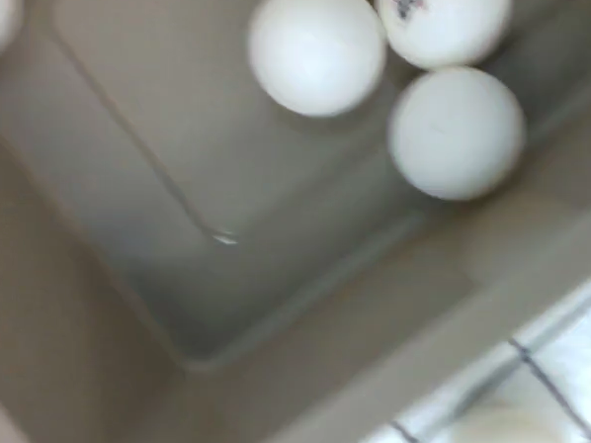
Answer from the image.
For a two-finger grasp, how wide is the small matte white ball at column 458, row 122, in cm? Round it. 4 centimeters
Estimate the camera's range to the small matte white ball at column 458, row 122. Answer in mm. 265 millimeters
